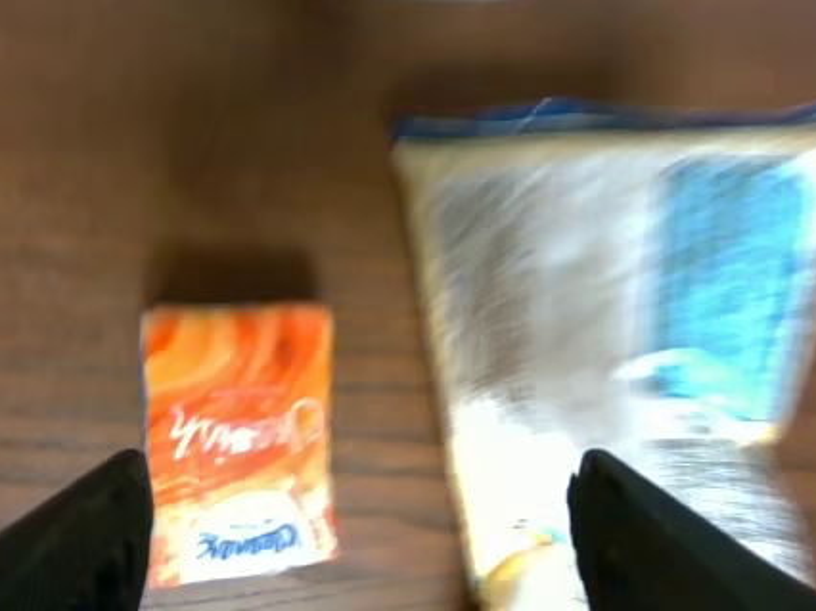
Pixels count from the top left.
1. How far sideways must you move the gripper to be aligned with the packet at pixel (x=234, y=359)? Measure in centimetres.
Approximately 3.1 centimetres to the left.
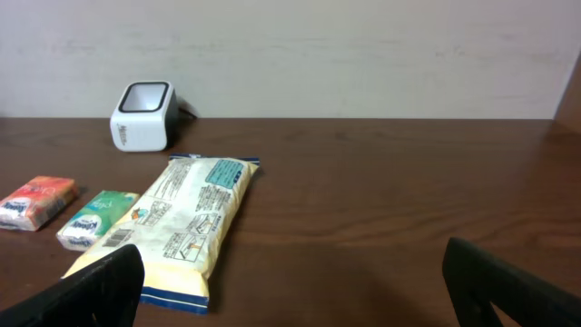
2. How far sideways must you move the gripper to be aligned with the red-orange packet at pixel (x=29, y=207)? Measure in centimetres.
Approximately 29.0 centimetres to the left.
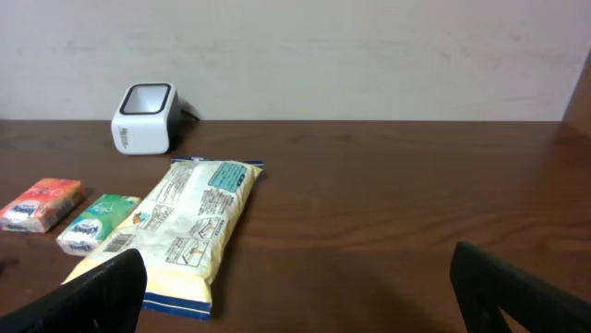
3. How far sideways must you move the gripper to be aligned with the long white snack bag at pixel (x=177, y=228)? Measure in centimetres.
Approximately 11.3 centimetres to the left.
